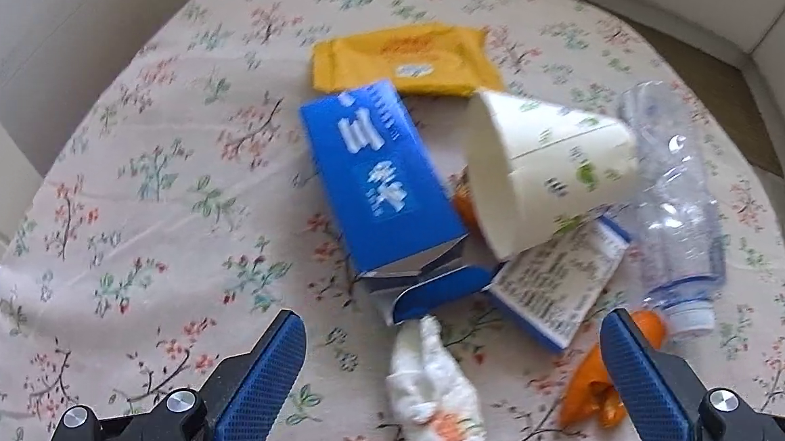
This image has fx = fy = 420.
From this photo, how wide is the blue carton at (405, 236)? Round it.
5 cm
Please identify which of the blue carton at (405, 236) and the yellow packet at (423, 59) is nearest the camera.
the blue carton
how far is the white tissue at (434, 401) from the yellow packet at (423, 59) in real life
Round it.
22 cm
